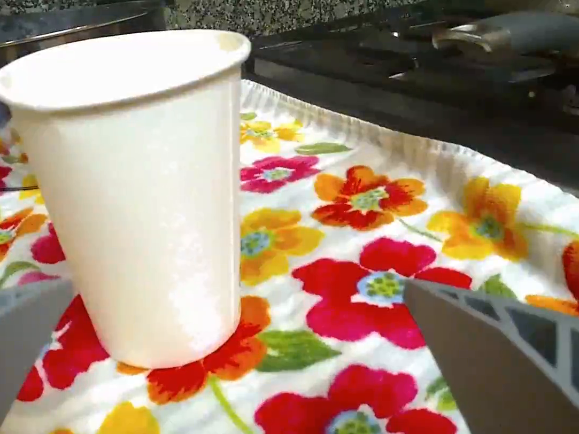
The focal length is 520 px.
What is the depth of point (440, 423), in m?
0.14
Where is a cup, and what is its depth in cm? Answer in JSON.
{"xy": [125, 120], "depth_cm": 13.6}
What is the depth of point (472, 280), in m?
0.20
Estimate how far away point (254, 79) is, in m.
0.53
